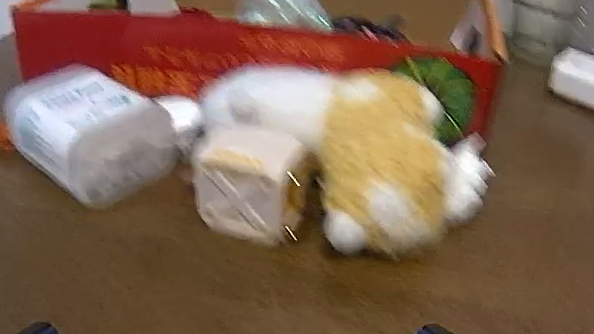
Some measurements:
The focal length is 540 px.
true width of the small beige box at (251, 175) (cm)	5.1
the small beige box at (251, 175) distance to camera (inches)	9.1
